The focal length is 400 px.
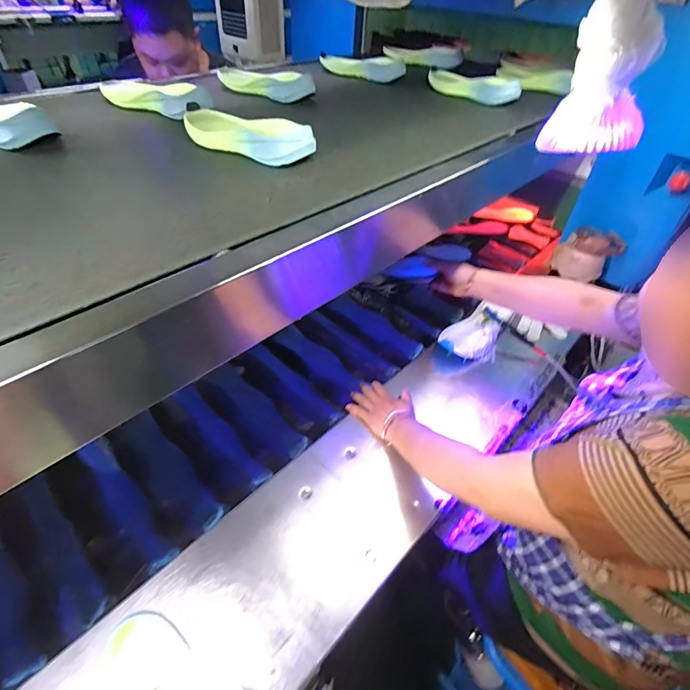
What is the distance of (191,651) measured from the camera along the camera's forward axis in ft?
1.62

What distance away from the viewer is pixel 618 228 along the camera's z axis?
1.02 m

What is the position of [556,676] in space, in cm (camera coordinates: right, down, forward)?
(35.6, 55.8, 67.3)

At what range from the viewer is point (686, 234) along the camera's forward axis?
35.9 centimetres

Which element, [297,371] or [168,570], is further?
[297,371]

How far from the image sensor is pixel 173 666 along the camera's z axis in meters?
0.48

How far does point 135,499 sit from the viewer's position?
2.485 feet

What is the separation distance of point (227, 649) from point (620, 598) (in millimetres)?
479

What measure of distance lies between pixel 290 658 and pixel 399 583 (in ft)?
2.33

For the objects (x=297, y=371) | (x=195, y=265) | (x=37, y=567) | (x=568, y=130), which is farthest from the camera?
(x=297, y=371)

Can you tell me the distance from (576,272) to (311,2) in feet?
4.03

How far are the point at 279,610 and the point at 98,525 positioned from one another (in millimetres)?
380

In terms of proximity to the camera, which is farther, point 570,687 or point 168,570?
point 570,687

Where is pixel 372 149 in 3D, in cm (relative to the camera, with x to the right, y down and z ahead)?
(4.6, -32.4, 66.4)

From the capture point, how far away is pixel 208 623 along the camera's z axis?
20.42 inches

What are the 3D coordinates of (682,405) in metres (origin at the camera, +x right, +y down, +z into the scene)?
(0.336, 0.060, 0.398)

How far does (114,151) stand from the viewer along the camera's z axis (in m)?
0.62

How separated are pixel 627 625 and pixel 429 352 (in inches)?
22.15

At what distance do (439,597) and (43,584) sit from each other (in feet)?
2.93

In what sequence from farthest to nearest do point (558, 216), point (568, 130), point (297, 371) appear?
1. point (558, 216)
2. point (297, 371)
3. point (568, 130)

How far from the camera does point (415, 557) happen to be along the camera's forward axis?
113.3 centimetres

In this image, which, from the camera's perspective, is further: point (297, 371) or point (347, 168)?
point (297, 371)

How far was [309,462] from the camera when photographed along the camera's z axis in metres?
0.70
